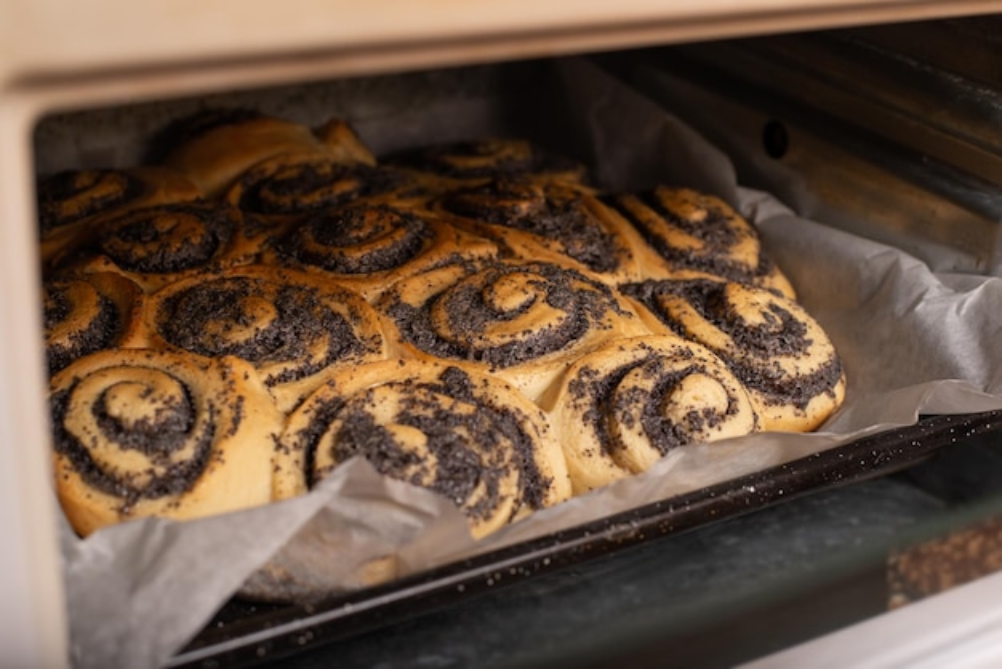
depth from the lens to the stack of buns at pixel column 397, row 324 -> The camera depth at the stack of buns at pixel column 397, row 324 is 24.5 in.
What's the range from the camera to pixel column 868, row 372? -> Pixel column 868, row 372 has a depth from the camera of 26.4 in.
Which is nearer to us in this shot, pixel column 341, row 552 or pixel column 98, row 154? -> In the comparison between pixel column 341, row 552 and pixel column 98, row 154, the closer to the camera is pixel column 341, row 552.
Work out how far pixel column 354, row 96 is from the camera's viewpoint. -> The z-distance from the camera to pixel column 354, row 96 is 32.3 in.
